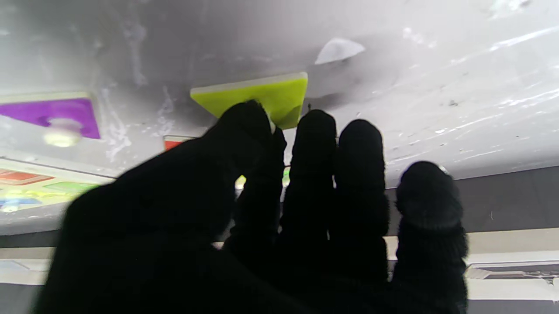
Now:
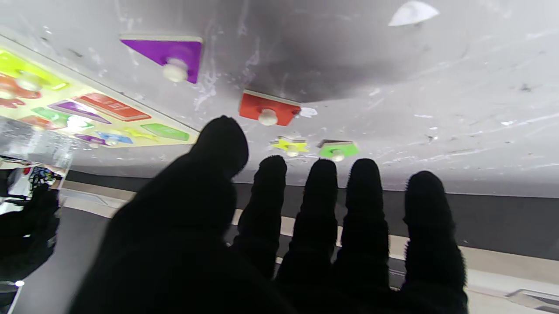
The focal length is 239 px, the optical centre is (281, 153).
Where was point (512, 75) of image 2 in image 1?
[440, 95]
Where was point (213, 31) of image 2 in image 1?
[102, 84]
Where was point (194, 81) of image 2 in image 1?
[97, 136]
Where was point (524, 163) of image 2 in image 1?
[455, 158]
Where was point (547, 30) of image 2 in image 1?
[470, 54]
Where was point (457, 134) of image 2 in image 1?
[396, 145]
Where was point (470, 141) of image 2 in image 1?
[408, 149]
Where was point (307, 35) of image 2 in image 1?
[225, 79]
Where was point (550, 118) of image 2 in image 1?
[475, 123]
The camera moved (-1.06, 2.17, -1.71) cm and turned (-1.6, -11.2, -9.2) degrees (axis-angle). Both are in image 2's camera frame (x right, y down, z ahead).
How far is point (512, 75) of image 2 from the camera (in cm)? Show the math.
Same point in image 1: (440, 95)
Lens distortion: small
Without the rotation = (440, 95) rotated by (1.6, 11.2, 9.2) degrees = (530, 112)
Parallax in y = 112 − 75 = 37 px
Pixels from centre = 112 − 153 = -41 px
Depth = (focal length × move down − pixels from centre × move ahead) / parallax = (239 × 2.17 − (-41) × (-1.71)) / 37 = (518.63 − 70.11) / 37 = 448.52 / 37 = 12.1 cm
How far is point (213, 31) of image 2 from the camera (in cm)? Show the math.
Same point in image 1: (102, 84)
Lens distortion: small
Without the rotation = (102, 84) rotated by (1.6, 11.2, 9.2) degrees = (177, 63)
Parallax in x = 177 − 213 = -36 px
Pixels from centre = 177 − 281 = -104 px
Depth = (focal length × move right − pixels from centre × move ahead) / parallax = (239 × (-1.06) − (-104) × (-1.71)) / (-36) = (-253.34 − 177.84) / (-36) = -431.18 / (-36) = 12.0 cm
